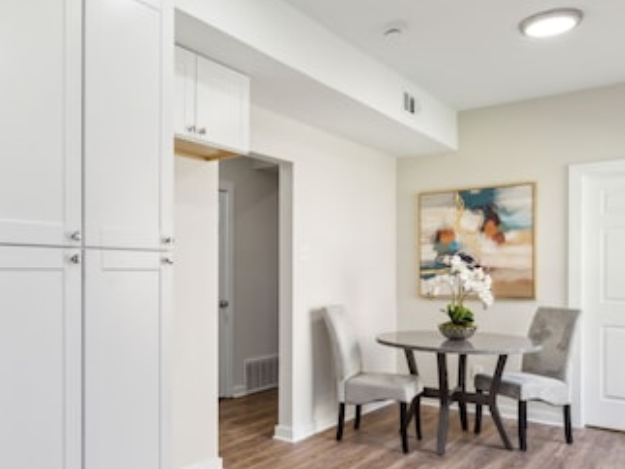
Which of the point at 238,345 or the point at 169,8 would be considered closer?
the point at 169,8

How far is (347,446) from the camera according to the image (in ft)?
13.7

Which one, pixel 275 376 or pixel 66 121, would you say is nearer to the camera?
pixel 66 121

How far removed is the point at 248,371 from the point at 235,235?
1.40m

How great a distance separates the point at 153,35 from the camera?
230cm

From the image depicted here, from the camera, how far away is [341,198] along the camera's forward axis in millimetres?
5006

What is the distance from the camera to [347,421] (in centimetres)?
487

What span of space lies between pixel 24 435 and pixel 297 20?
2.58 meters

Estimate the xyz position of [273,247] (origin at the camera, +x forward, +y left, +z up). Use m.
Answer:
(6.44, 0.44, -0.14)

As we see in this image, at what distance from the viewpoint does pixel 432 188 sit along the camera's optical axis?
5696mm

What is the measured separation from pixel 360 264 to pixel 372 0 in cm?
238

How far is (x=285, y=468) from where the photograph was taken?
12.0ft

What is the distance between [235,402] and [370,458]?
6.44ft

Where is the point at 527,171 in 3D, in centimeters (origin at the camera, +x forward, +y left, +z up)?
(531, -170, 49)

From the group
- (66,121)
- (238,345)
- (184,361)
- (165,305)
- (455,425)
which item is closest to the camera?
(66,121)

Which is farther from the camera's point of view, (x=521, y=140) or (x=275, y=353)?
(x=275, y=353)

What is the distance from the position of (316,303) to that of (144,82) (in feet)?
8.78

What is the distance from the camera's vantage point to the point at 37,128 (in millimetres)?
1844

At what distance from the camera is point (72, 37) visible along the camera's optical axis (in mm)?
1983

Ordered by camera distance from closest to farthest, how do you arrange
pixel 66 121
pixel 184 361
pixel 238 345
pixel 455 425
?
pixel 66 121 < pixel 184 361 < pixel 455 425 < pixel 238 345

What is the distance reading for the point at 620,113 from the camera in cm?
500

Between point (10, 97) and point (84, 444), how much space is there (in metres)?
1.17

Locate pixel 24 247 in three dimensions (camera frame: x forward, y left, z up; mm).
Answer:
(1770, 909, -38)
